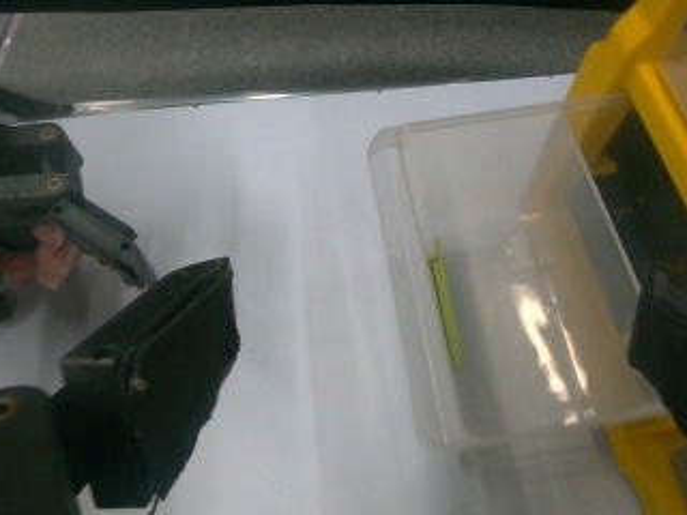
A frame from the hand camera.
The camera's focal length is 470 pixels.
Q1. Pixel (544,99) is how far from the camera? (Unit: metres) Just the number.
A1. 0.311

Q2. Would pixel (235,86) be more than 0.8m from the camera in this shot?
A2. yes

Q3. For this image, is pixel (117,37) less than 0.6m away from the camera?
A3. no

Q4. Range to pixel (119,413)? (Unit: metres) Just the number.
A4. 0.065

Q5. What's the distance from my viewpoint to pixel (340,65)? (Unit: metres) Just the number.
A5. 1.143

